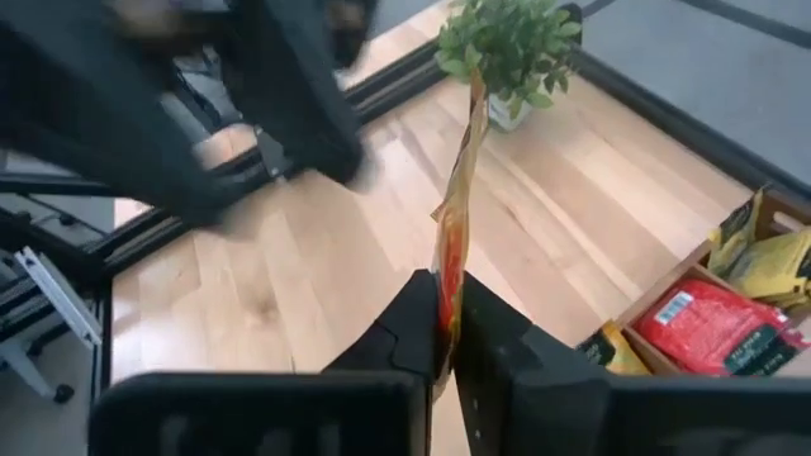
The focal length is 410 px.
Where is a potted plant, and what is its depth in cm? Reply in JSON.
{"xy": [504, 37], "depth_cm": 43.1}
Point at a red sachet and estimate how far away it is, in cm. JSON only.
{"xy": [725, 336], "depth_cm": 27.9}
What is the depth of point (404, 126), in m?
0.585
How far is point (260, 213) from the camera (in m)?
0.582
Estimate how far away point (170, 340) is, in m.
0.510
